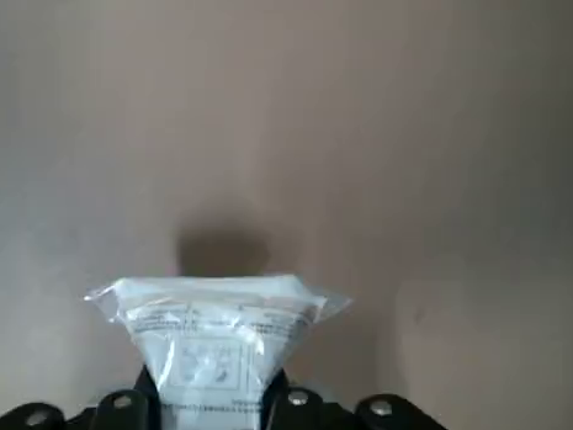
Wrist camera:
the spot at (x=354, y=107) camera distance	16 centimetres
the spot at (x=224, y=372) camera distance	12 centimetres
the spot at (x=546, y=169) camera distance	16 centimetres
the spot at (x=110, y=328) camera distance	18 centimetres
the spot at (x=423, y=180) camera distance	17 centimetres
